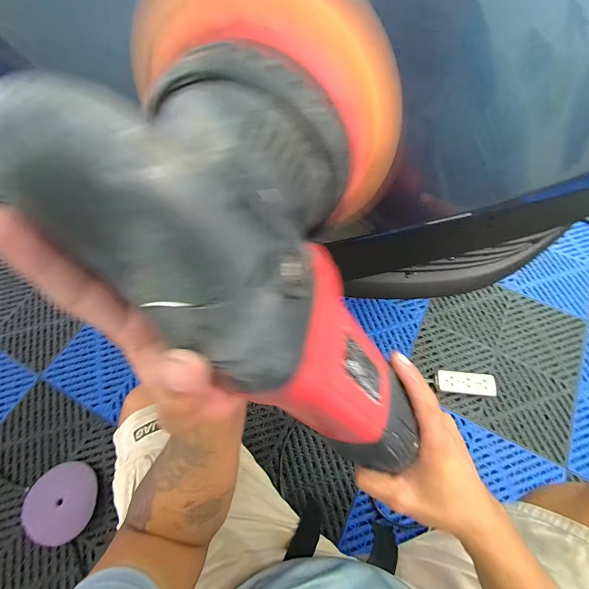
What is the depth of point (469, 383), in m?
0.757
